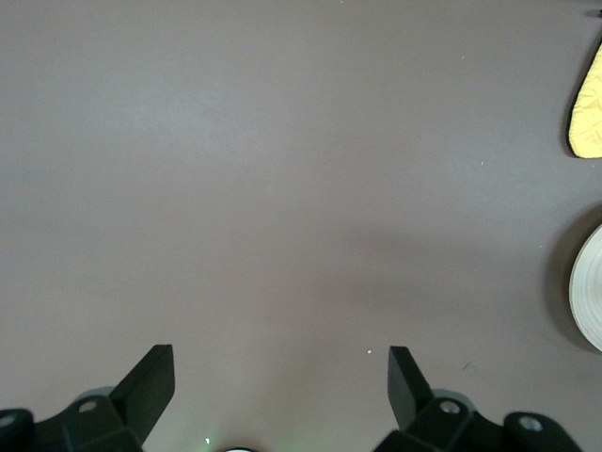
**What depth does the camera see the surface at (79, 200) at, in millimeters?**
approximately 639 millimeters

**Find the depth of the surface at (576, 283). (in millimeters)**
approximately 651 millimeters

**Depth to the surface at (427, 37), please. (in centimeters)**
approximately 60.0 centimeters

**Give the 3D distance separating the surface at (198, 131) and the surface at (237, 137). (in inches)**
approximately 2.6 inches

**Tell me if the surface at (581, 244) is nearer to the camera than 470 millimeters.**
no

